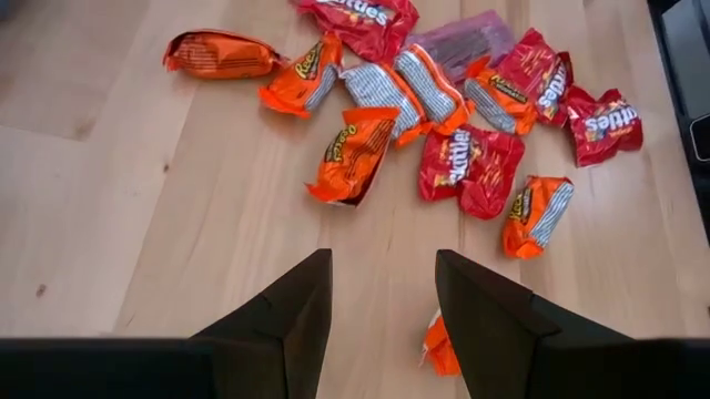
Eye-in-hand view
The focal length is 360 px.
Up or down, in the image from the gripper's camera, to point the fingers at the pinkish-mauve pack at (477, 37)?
up
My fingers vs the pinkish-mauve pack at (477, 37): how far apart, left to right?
right by 0.091 m
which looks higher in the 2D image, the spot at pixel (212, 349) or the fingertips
the fingertips
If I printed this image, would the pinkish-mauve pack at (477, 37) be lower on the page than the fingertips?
no
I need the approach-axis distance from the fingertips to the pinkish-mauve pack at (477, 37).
0.239 m
